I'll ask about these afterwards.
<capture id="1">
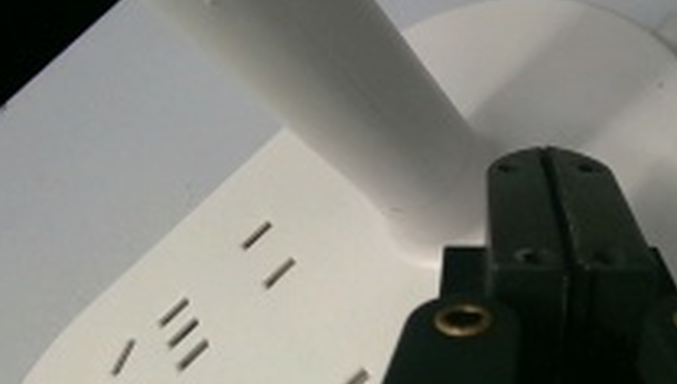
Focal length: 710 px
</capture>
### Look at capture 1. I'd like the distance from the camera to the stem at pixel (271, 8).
87 millimetres.

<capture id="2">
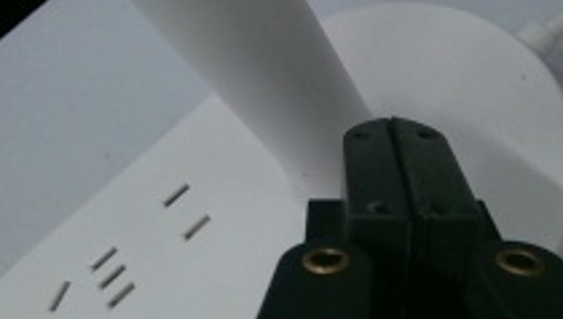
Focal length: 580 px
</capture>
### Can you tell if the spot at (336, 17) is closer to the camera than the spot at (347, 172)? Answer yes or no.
No.

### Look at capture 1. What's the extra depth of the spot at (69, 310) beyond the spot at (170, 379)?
79 millimetres.

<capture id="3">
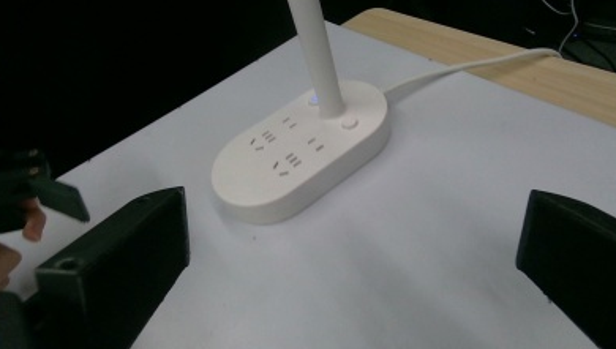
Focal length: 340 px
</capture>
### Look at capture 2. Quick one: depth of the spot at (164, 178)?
161 millimetres.

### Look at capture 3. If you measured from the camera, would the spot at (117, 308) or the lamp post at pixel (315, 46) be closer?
The spot at (117, 308).

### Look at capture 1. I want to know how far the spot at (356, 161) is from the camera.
115 millimetres.

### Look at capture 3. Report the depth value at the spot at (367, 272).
247 millimetres.

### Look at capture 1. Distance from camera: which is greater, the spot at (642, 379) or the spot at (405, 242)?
The spot at (405, 242).

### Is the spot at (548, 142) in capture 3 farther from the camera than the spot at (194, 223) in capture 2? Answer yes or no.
Yes.

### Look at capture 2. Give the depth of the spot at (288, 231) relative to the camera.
135 millimetres.

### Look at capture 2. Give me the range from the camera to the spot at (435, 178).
81 millimetres.

